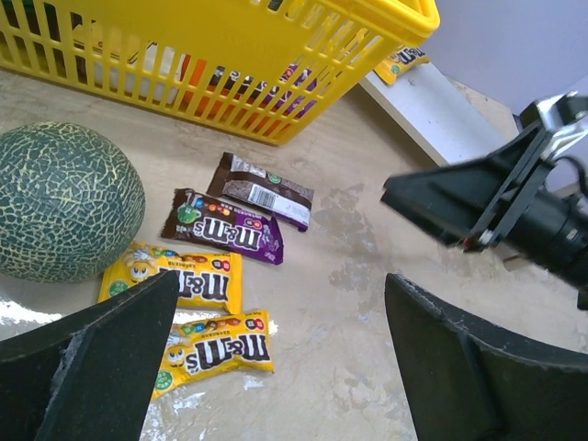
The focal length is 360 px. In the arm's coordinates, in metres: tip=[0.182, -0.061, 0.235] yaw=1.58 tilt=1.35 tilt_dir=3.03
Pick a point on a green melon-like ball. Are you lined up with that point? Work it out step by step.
Green melon-like ball: pixel (72, 195)
Going straight down, the gripper lands at: (182, 348)
Error right in the image ≈ -0.099 m
Error up in the image ≈ 0.074 m
Image right, in the arm's axes = (cos(yaw), sin(yaw)) = (cos(1.58), sin(1.58)) = (-0.009, 1.000)
Image up, in the arm's axes = (-sin(yaw), cos(yaw)) = (-1.000, -0.009)
Move = error right × image right + error up × image up = -0.099 × (-0.009, 1.000) + 0.074 × (-1.000, -0.009) = (-0.073, -0.100) m
Goal = tip + move = (0.182, -0.061) + (-0.073, -0.100) = (0.109, -0.161) m
Distance to move = √((-0.073)² + (-0.100)²) = 0.124 m
Lined up (within 0.02 m)? 0.124 ≥ 0.02, so no
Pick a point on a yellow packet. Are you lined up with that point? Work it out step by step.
Yellow packet: pixel (207, 348)
Going straight down, the gripper lands at: (182, 348)
Error right in the image ≈ 0.020 m
Error up in the image ≈ 0.001 m
Image right, in the arm's axes = (cos(yaw), sin(yaw)) = (cos(1.58), sin(1.58)) = (-0.009, 1.000)
Image up, in the arm's axes = (-sin(yaw), cos(yaw)) = (-1.000, -0.009)
Move = error right × image right + error up × image up = 0.020 × (-0.009, 1.000) + 0.001 × (-1.000, -0.009) = (-0.001, 0.020) m
Goal = tip + move = (0.182, -0.061) + (-0.001, 0.020) = (0.181, -0.041) m
Distance to move = √((-0.001)² + 0.020²) = 0.02002 m
Lined up (within 0.02 m)? 0.02002 ≥ 0.02, so no
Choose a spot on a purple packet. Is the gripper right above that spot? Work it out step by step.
Purple packet: pixel (200, 220)
Going straight down, the gripper lands at: (182, 348)
Error right in the image ≈ 0.001 m
Error up in the image ≈ 0.128 m
Image right, in the arm's axes = (cos(yaw), sin(yaw)) = (cos(1.58), sin(1.58)) = (-0.009, 1.000)
Image up, in the arm's axes = (-sin(yaw), cos(yaw)) = (-1.000, -0.009)
Move = error right × image right + error up × image up = 0.001 × (-0.009, 1.000) + 0.128 × (-1.000, -0.009) = (-0.128, 0.000) m
Goal = tip + move = (0.182, -0.061) + (-0.128, 0.000) = (0.054, -0.061) m
Distance to move = √((-0.128)² + 0.000²) = 0.128 m
Lined up (within 0.02 m)? 0.128 ≥ 0.02, so no
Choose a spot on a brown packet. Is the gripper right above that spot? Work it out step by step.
Brown packet: pixel (237, 179)
Going straight down, the gripper lands at: (182, 348)
Error right in the image ≈ 0.037 m
Error up in the image ≈ 0.191 m
Image right, in the arm's axes = (cos(yaw), sin(yaw)) = (cos(1.58), sin(1.58)) = (-0.009, 1.000)
Image up, in the arm's axes = (-sin(yaw), cos(yaw)) = (-1.000, -0.009)
Move = error right × image right + error up × image up = 0.037 × (-0.009, 1.000) + 0.191 × (-1.000, -0.009) = (-0.191, 0.035) m
Goal = tip + move = (0.182, -0.061) + (-0.191, 0.035) = (-0.009, -0.026) m
Distance to move = √((-0.191)² + 0.035²) = 0.194 m
Lined up (within 0.02 m)? 0.194 ≥ 0.02, so no
